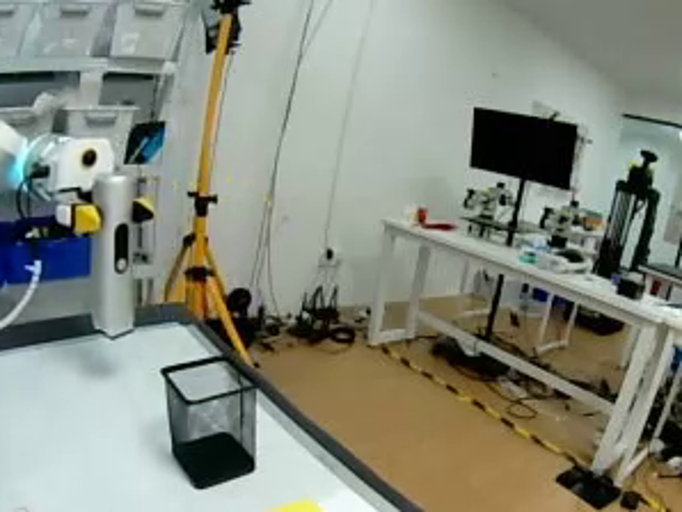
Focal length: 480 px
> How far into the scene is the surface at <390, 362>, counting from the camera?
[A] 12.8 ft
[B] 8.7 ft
[B] 8.7 ft
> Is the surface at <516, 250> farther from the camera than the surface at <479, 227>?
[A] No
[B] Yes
[A] No
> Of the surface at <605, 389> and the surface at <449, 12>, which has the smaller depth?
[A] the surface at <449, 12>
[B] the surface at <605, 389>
[B] the surface at <605, 389>
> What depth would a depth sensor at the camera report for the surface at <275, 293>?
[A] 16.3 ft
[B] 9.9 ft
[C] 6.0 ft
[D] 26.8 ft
[B] 9.9 ft
